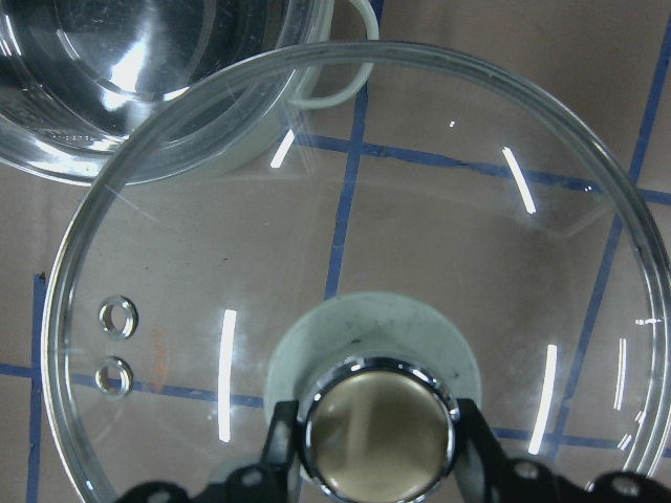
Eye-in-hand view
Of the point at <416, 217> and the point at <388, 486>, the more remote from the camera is the point at <416, 217>.
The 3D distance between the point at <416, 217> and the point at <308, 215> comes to 9 cm.
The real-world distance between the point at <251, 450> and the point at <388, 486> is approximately 29 cm.
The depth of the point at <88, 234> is 19 cm.
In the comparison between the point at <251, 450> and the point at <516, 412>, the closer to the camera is the point at <251, 450>.
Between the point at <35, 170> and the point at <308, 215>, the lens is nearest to the point at <35, 170>.
